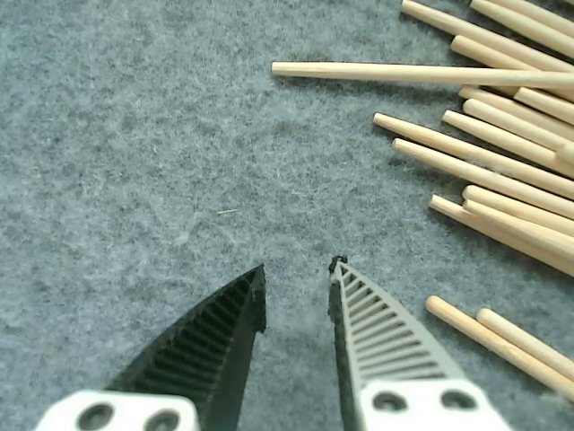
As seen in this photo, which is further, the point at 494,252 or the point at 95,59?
the point at 95,59

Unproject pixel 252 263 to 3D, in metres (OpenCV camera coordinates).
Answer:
(-0.012, 0.017, 0.143)

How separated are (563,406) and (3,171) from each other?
21.4cm

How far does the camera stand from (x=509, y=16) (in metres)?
0.149

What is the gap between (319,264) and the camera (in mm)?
142

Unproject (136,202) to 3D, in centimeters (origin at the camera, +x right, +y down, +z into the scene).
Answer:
(-5.5, -0.5, 14.9)

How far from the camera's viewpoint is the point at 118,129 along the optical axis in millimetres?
154

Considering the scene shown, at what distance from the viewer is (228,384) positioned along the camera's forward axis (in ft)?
0.289

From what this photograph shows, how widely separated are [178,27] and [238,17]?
0.024 m

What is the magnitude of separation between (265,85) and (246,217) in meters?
0.051

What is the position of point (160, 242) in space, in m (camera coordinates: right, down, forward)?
(-0.045, 0.010, 0.146)

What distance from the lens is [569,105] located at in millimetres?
139

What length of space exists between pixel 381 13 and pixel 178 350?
0.459 ft

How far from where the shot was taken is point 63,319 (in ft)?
0.472

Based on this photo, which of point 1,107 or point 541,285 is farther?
point 1,107

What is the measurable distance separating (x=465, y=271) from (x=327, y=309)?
4.9 centimetres

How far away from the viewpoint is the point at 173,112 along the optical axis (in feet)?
0.505

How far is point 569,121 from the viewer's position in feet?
0.461

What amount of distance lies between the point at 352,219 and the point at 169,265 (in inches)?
2.64

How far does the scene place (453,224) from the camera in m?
0.142
